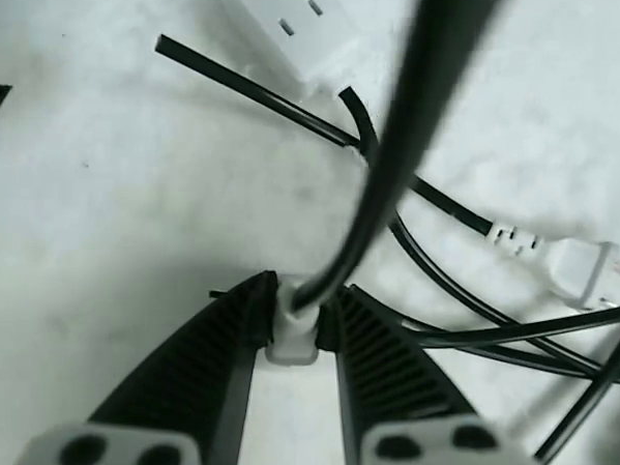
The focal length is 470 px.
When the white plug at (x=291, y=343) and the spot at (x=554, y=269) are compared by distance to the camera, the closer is the white plug at (x=291, y=343).
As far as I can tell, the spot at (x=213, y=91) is 16.1 cm from the camera.
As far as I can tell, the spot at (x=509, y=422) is 15.0 cm from the camera.
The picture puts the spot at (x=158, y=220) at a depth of 15.6 cm.
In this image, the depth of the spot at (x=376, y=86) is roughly 16.2 cm.
